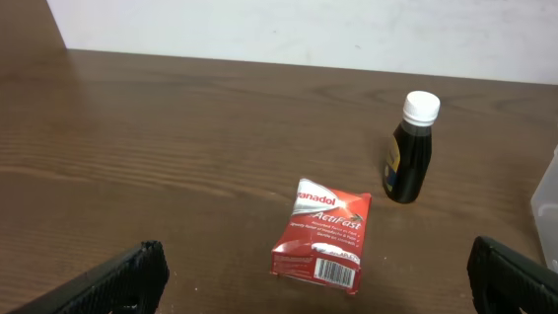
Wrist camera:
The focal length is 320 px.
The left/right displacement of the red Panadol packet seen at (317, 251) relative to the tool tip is 0.7 cm to the right.
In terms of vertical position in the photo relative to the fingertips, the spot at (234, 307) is further down.
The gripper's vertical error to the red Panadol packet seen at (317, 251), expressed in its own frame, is 10.7 cm down.
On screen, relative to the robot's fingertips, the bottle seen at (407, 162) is higher.
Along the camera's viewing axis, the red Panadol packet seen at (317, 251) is 24.1 cm out.
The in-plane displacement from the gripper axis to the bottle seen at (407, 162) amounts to 9.1 cm to the right and 7.5 cm down.
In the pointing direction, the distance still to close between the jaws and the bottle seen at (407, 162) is 18.7 cm.
